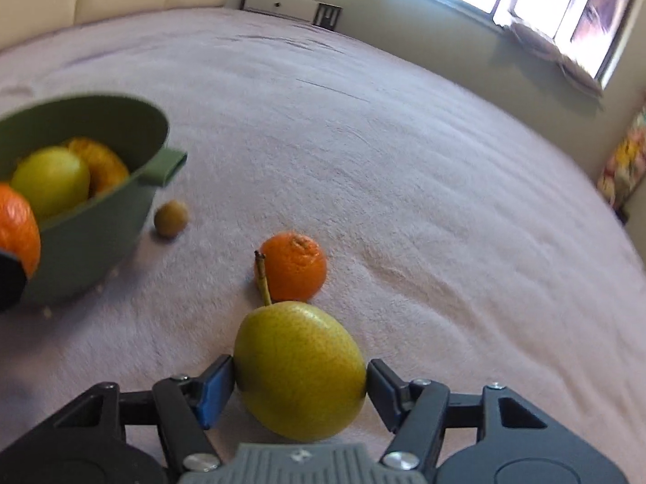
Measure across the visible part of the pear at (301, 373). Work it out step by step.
True span ≈ 5.9 cm
Edges: (242, 321), (353, 419)
Span in pixels = √((353 − 242)² + (419 − 321)²) = 148 px
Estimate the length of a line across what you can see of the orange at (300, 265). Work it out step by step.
True span ≈ 3.9 cm
Edges: (266, 273), (326, 259)
Span in pixels = √((326 − 266)² + (273 − 259)²) = 62 px
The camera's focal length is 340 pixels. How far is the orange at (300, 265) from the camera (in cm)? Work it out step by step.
Distance from the camera = focal length × true span ÷ span in pixels = 340 × 3.9 ÷ 62 = 21.4 cm
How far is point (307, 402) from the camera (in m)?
0.117
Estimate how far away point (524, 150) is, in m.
0.748
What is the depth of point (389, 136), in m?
0.465
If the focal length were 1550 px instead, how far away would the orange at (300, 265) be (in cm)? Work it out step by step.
Distance from the camera = focal length × true span ÷ span in pixels = 1550 × 3.9 ÷ 62 = 97.5 cm
